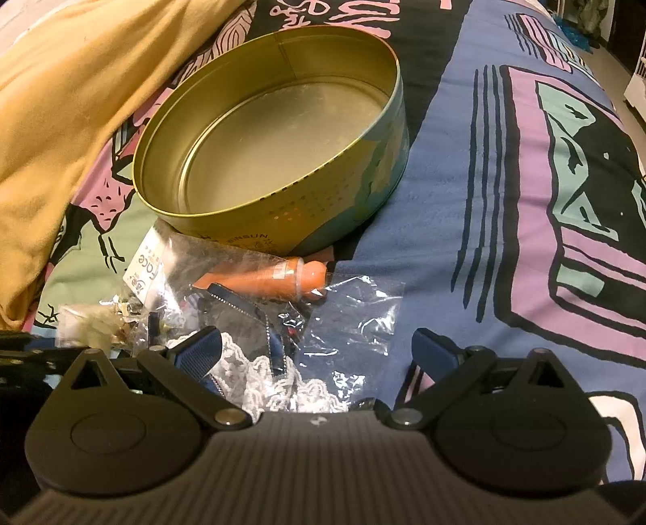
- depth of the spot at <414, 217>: 23.7 cm
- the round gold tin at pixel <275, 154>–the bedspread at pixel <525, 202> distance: 25.5 cm
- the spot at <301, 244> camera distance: 23.6 cm
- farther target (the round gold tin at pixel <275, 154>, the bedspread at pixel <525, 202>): the round gold tin
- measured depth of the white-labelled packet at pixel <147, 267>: 25.0 cm
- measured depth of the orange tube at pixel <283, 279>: 21.2 cm
